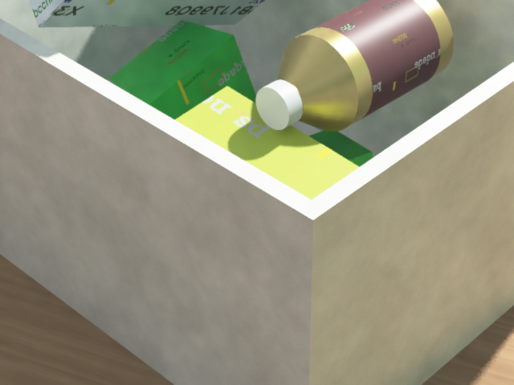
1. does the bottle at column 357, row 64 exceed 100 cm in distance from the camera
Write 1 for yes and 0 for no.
0
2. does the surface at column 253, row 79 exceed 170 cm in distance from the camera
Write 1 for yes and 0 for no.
0
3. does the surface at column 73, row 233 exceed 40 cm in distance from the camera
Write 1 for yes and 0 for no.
1
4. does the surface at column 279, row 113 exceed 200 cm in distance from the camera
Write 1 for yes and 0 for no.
0
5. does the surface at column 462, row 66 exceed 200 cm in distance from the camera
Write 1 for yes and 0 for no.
0
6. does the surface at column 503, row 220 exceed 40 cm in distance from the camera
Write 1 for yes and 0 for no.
1
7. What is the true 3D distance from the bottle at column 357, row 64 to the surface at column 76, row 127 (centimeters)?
Best guess: 18.6 cm.
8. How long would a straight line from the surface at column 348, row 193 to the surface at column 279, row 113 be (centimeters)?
About 14.6 cm.
